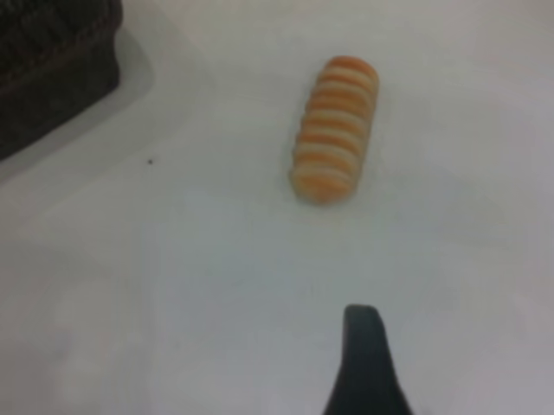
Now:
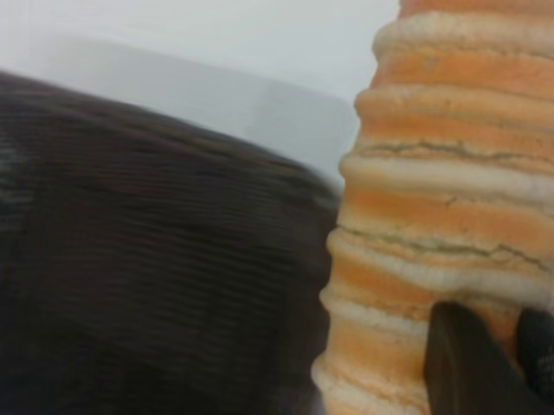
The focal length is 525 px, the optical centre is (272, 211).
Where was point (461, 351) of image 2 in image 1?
on the gripper
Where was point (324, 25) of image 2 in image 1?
out of view
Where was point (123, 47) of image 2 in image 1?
out of view
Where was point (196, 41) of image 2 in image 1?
out of view
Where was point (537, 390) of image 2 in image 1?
on the gripper
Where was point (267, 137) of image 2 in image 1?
[157, 45]
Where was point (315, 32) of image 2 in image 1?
out of view
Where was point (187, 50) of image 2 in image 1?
out of view
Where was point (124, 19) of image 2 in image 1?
out of view
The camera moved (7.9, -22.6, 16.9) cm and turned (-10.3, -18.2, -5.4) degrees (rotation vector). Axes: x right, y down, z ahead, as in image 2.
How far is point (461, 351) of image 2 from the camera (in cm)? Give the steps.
In image 1: it moves with the camera, so can't triangulate
Depth by eye ≈ 10.1 cm
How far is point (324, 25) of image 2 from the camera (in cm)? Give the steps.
In image 1: out of view, so can't triangulate
Depth by eye ≈ 35.6 cm
